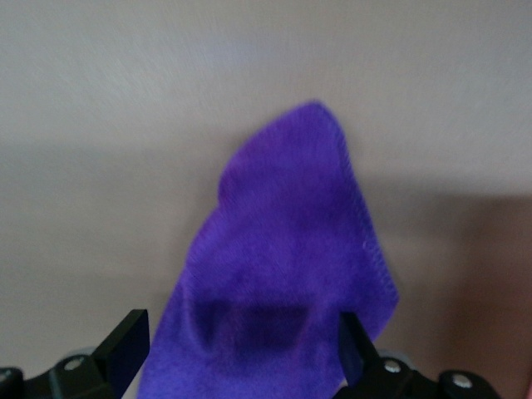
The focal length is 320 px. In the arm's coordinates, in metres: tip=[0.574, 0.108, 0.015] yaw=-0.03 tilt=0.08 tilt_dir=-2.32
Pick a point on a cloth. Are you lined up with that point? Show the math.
Cloth: at (285, 255)
Spot straight below the gripper: (248, 309)
Offset right in the image ≈ 0.020 m
Offset up in the image ≈ 0.030 m
Image right, in the arm's axes = (cos(yaw), sin(yaw)) = (cos(-0.03), sin(-0.03)) = (1.000, -0.030)
Image up, in the arm's axes = (-sin(yaw), cos(yaw)) = (0.030, 1.000)
Move = offset right · image right + offset up · image up = 0.020 · (1.000, -0.030) + 0.030 · (0.030, 1.000) = (0.021, 0.029) m
Goal = tip + move = (0.574, 0.108) + (0.021, 0.029) = (0.595, 0.137) m
Distance to move = √(0.021² + 0.029²) = 0.036 m
Lined up (within 0.02 m)? 0.036 ≥ 0.02, so no
